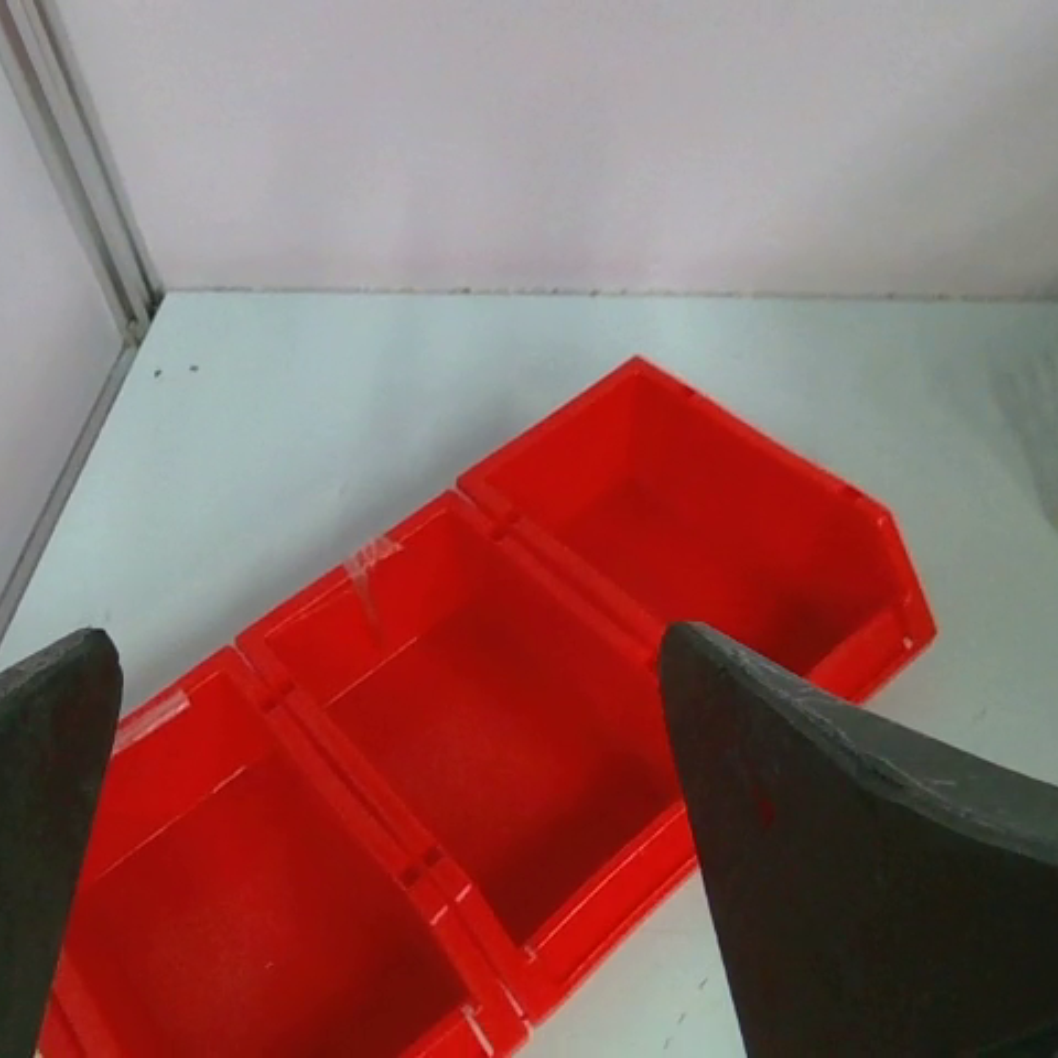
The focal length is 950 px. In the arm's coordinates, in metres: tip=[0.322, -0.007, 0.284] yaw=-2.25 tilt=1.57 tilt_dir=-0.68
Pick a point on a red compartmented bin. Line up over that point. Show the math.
Red compartmented bin: at (664, 505)
Where the gripper would land: (476, 1011)
Offset right in the picture ≈ 0.109 m
Offset up in the picture ≈ 0.244 m
Picture right, in the arm's axes = (cos(yaw), sin(yaw)) = (cos(-2.25), sin(-2.25)) = (-0.628, -0.778)
Picture up, in the arm's axes = (-sin(yaw), cos(yaw)) = (0.778, -0.628)
Move = offset right · picture right + offset up · picture up = 0.109 · (-0.628, -0.778) + 0.244 · (0.778, -0.628) = (0.121, -0.238) m
Goal = tip + move = (0.322, -0.007) + (0.121, -0.238) = (0.443, -0.245) m
Distance to move = √(0.121² + (-0.238)²) = 0.267 m
Already lined up (within 0.02 m)? 0.267 ≥ 0.02, so no
